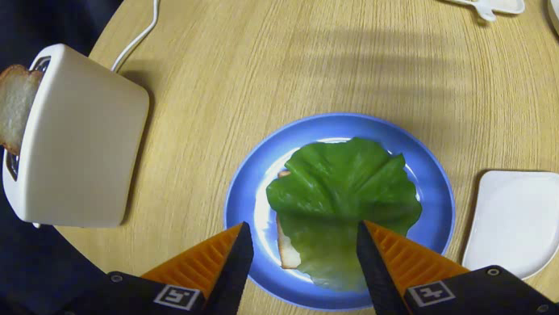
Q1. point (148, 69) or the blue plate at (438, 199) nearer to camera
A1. The blue plate at (438, 199).

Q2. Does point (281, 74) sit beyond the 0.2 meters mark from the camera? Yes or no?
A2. Yes.

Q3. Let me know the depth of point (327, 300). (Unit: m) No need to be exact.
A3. 0.22 meters.

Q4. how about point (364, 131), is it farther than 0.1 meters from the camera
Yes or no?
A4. Yes.

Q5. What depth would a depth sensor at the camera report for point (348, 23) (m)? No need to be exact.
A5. 0.27 meters.

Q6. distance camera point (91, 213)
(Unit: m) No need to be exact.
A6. 0.25 meters.

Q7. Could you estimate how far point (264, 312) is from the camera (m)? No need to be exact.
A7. 0.25 meters.

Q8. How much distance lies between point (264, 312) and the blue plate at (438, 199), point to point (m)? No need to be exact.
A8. 0.23 meters.

